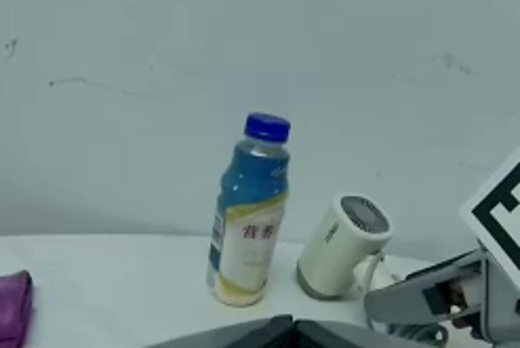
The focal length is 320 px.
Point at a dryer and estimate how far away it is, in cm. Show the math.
Location: (342, 245)
Endpoints: (315, 235), (375, 265)
Apparent span = √((375 − 315)² + (265 − 235)²) = 67 px
Physical span ≈ 7.2 cm
Depth = focal length × physical span / apparent span = 320 × 7.2 / 67 = 34.4 cm
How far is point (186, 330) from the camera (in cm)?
28.0
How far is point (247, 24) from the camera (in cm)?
36.2
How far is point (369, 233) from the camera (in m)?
0.314
